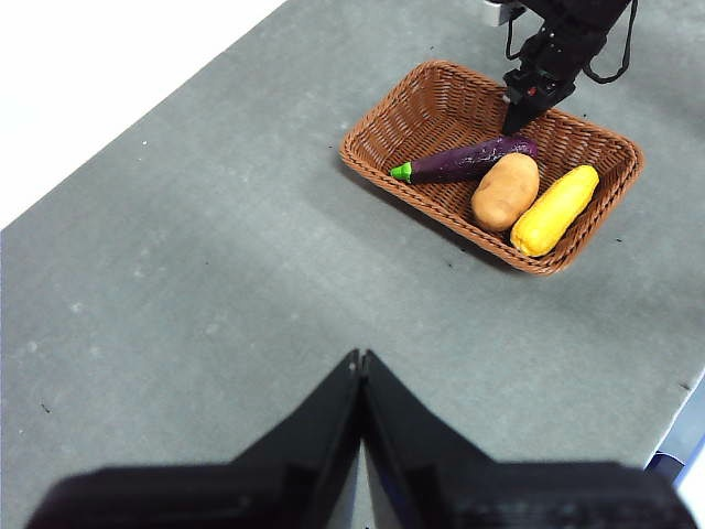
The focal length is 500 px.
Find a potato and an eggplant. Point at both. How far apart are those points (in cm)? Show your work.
Potato: at (508, 190), depth ≈ 51.6 cm
Eggplant: at (466, 162), depth ≈ 57.1 cm
Gap in the image plane ≈ 5.1 cm
Depth gap = 57.1 - 51.6 = 5.5 cm
Total distance = √(gap in the image plane² + depth gap²) = √(5.1² + 5.5²) = 7.5 cm
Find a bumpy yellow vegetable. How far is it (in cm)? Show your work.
Pixel: (540, 228)
Edges: (541, 195), (571, 223)
Size in the image = √((571 - 541)² + (223 - 195)²) = 41 px
Real size ≈ 4.1 cm
Distance from the camera = focal length × real size / size in the image = 500 × 4.1 / 41 = 50.0 cm
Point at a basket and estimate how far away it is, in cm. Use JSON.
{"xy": [444, 107], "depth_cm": 66.7}
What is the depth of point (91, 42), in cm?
66.1
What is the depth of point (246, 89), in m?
0.768
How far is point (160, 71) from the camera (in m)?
0.759
